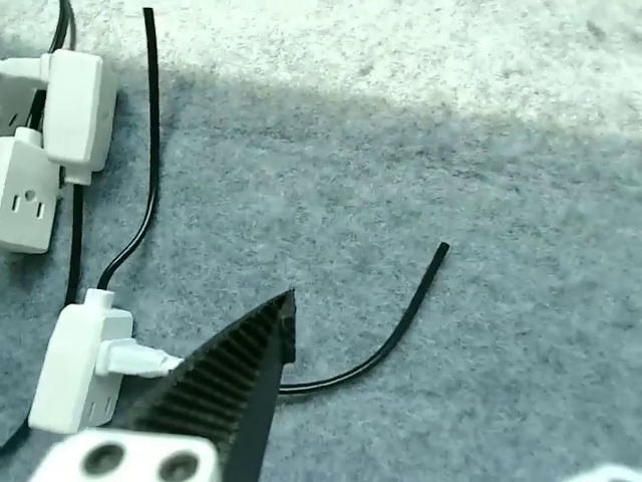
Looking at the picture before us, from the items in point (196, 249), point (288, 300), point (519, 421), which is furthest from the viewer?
point (196, 249)

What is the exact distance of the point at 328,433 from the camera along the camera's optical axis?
0.578ft

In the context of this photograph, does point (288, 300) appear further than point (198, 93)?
No

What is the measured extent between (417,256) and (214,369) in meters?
0.109

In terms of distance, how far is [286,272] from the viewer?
19.1cm

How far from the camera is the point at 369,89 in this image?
199 mm

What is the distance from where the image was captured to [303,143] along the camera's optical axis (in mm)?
200

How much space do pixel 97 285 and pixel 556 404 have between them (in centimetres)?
18.5

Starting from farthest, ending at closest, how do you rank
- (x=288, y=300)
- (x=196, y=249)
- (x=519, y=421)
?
(x=196, y=249) > (x=519, y=421) > (x=288, y=300)

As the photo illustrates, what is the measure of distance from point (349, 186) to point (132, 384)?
12.6 cm

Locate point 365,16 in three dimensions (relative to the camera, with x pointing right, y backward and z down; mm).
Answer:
(20, -205, -101)

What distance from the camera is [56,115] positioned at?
19.0 centimetres

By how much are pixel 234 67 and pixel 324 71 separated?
0.141ft

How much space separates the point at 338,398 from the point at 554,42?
0.169m

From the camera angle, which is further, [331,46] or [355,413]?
[331,46]

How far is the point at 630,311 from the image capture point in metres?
0.166

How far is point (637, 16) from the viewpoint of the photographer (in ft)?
0.602

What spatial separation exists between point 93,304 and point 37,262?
0.172ft

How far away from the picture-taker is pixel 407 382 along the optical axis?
175mm

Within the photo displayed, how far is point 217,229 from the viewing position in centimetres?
20.0

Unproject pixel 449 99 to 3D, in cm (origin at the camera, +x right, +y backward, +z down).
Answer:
(5.4, -19.1, -6.0)

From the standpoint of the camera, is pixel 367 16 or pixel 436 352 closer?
pixel 436 352

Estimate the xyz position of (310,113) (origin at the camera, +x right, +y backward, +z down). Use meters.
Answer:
(-0.005, -0.202, -0.057)
